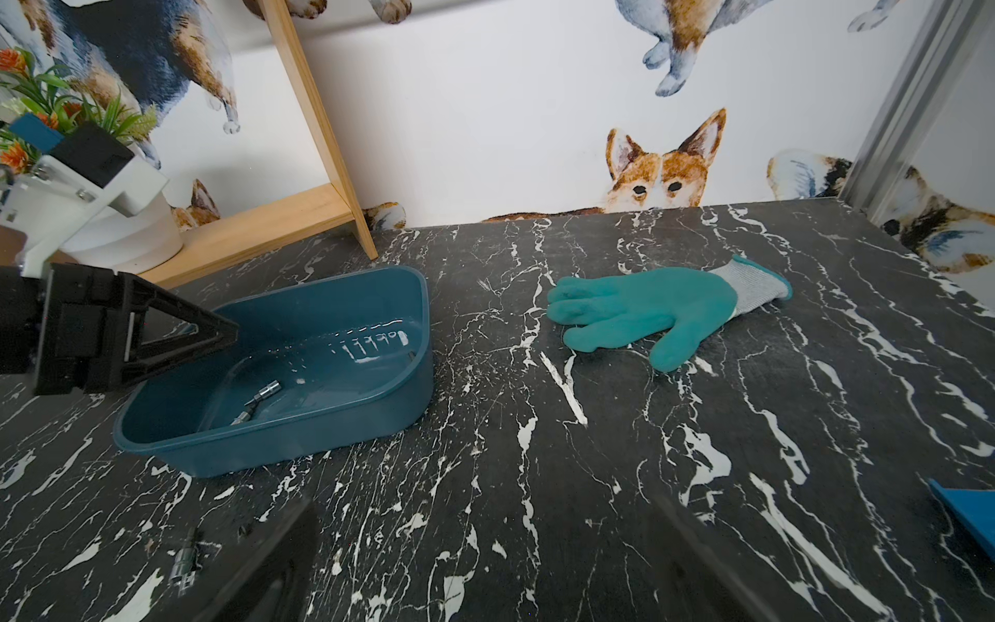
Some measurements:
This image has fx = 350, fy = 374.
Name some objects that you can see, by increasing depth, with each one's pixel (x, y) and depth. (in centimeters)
1. small metal part: [182, 573]; 23.9 cm
2. teal work glove: [612, 312]; 34.0 cm
3. blue plastic object: [331, 363]; 37.1 cm
4. white flower pot: [142, 242]; 42.7 cm
5. wooden shelf: [229, 241]; 47.5 cm

